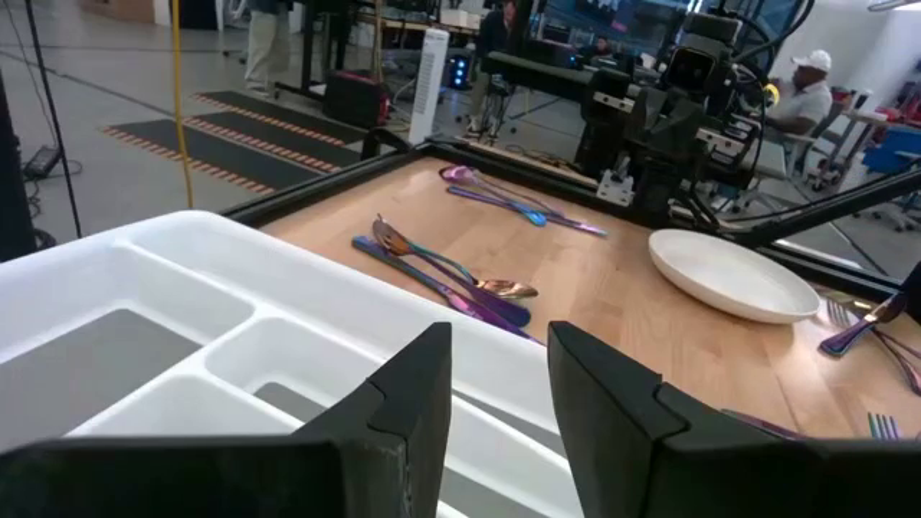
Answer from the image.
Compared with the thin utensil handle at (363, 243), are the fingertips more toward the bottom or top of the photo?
The fingertips are nearer the bottom of the photo than the thin utensil handle at (363, 243).
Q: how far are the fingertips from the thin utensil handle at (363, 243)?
Looks like 36.1 centimeters.
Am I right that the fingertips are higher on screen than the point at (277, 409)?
Yes.
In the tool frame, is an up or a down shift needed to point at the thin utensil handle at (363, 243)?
You'd move down.
